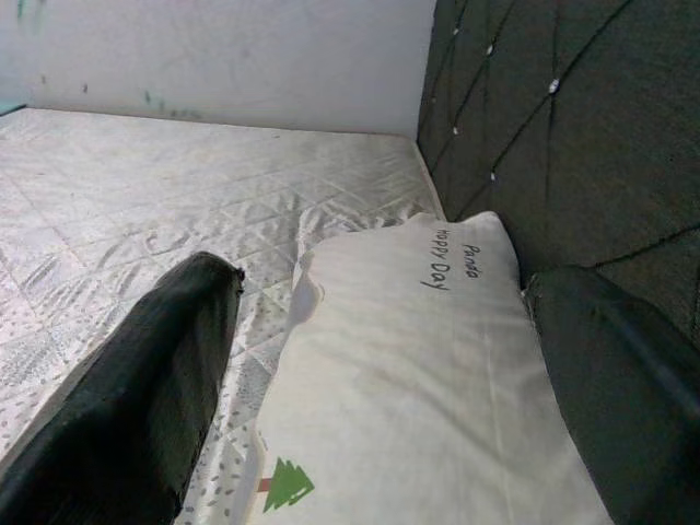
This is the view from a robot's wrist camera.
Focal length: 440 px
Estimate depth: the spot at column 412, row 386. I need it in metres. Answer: 0.376m
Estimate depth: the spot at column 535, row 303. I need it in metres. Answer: 0.102m
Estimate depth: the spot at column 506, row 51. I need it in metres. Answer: 0.674m
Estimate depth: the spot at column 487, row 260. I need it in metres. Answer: 0.553m
